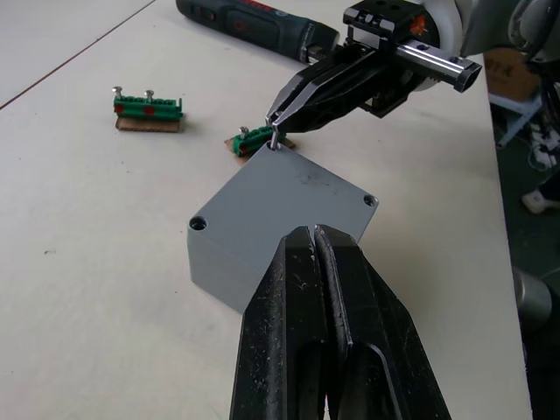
Input: Depth of the small screw at pixel [274, 137] from the viewer, in millimeters? Tell me briefly.
Output: 189mm or so.
Input: Estimate the distance from the camera to the surface at [383, 25]. (Unit: millimeters) Tell me briefly.
Output: About 177mm from the camera.
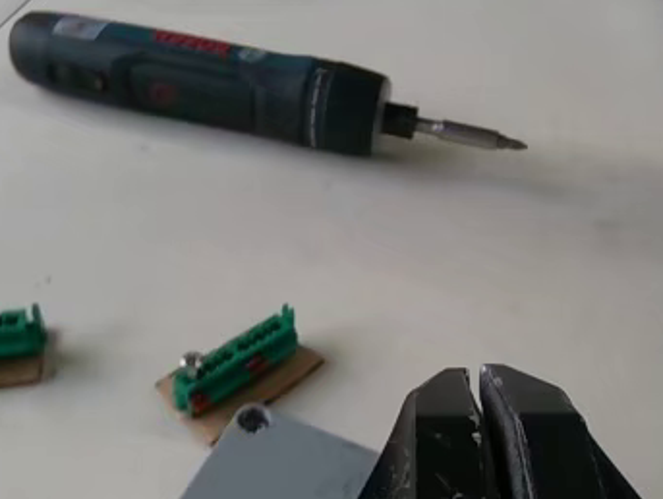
Input: Depth of the electric screwdriver at pixel [201, 76] from the viewer, in millimeters? Tell me briefly.
Output: 348mm or so.
Input: Estimate the distance from the camera to the surface at [569, 254]. (Unit: millimeters) Tell me briefly.
Output: About 327mm from the camera.
